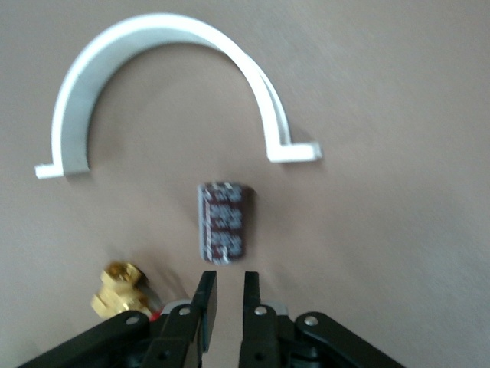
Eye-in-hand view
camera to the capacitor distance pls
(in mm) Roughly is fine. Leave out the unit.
180
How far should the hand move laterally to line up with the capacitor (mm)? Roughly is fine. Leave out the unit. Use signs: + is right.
-5
